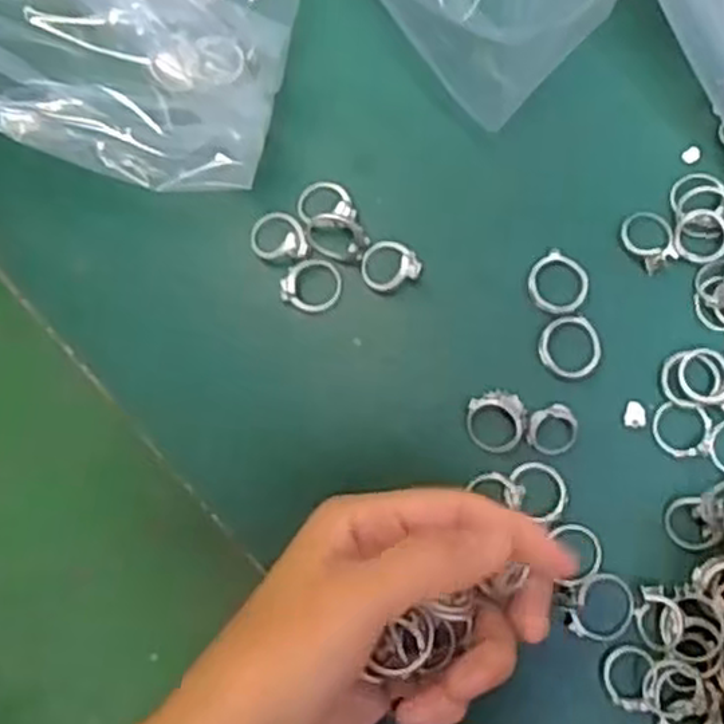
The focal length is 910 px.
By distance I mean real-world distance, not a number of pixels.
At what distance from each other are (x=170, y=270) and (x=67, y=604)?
0.85m

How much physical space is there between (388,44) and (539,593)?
0.21 meters

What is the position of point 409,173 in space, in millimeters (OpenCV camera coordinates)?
(19, -73, 350)

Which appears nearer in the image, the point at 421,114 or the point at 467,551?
the point at 467,551

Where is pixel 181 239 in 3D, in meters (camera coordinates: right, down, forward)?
(-0.067, -0.046, 0.345)

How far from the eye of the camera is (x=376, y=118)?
35.2 centimetres

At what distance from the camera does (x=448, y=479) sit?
338 mm

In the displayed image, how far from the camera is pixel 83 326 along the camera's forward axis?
1.140 feet

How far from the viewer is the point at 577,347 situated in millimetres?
333

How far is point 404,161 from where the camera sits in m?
0.35

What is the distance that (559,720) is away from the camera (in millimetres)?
331

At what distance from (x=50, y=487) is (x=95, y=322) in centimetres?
81.4

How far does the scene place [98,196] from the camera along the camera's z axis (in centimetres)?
34.7

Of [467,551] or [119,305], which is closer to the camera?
[467,551]

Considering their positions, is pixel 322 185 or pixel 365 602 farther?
pixel 322 185

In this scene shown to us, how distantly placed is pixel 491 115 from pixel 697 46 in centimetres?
7.5

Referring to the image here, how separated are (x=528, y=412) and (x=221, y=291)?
0.12 m

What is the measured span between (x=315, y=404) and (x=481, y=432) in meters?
0.06

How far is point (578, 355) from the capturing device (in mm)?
333

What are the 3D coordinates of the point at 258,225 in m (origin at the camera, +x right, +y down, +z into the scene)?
(-0.039, -0.052, 0.344)

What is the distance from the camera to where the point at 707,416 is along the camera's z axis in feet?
1.07
